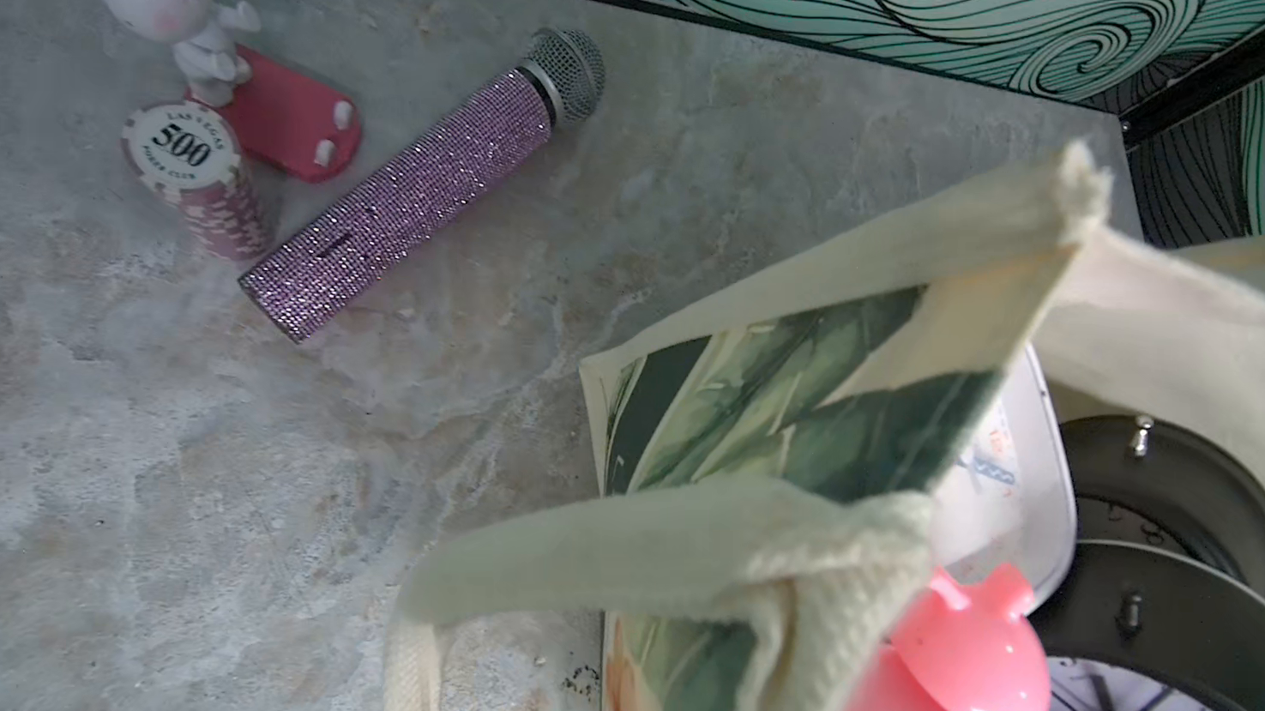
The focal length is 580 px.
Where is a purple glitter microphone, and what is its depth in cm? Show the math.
Position in the image: (471, 150)
Opposite edges: (268, 316), (596, 47)
Size in the image = √((596 − 268)² + (316 − 47)²) = 424 px
Physical size ≈ 23.1 cm
Depth = focal length × physical size / size in the image = 580 × 23.1 / 424 = 31.6 cm
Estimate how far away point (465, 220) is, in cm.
34.5
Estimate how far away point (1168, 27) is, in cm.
53.6
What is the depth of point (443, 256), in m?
0.338
